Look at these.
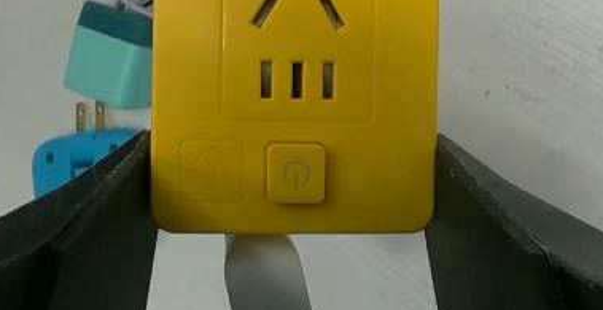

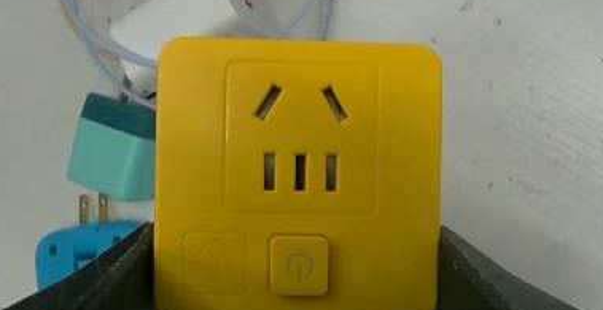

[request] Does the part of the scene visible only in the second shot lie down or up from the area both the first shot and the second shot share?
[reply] up
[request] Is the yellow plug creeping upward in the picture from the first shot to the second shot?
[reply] no
